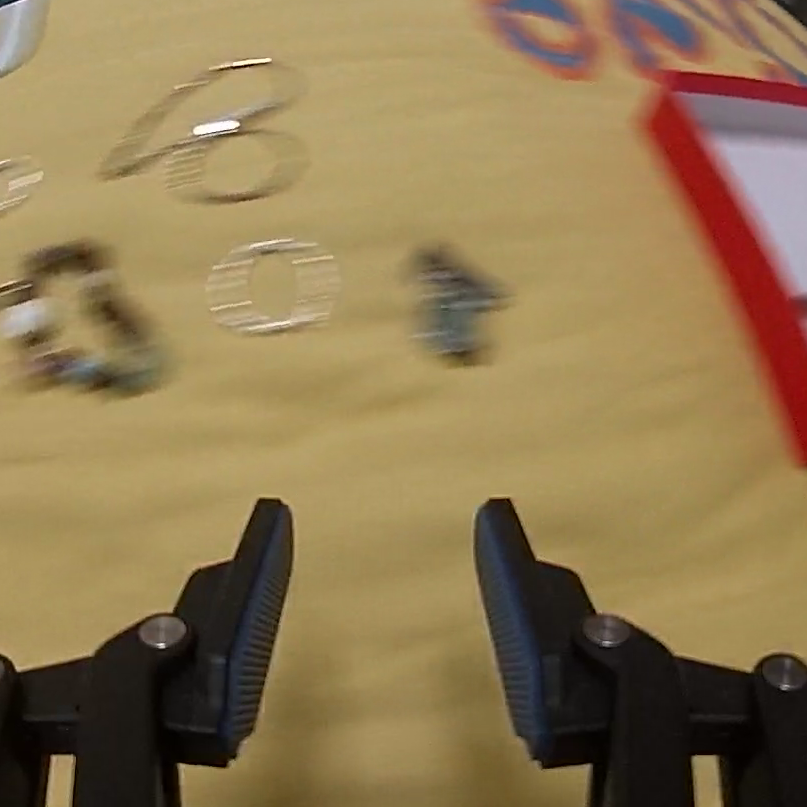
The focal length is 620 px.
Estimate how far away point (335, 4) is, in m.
0.340
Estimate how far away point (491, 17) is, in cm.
35.0
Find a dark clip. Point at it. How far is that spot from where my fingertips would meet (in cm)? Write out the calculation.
Where the fingertips would meet: at (383, 515), depth ≈ 13.1 cm
Dark clip: at (449, 302), depth ≈ 23.2 cm
Forward = object depth − fingertip depth = 23.2 − 13.1 = 10.1 cm
Right of the fingertips ≈ 2.5 cm
Down from the fingertips ≈ -5.5 cm
Straight-line distance = √(forward² + right² + down²) = √(10.1² + 2.5² + (-5.5)²) = 11.8 cm
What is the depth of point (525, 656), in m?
0.075
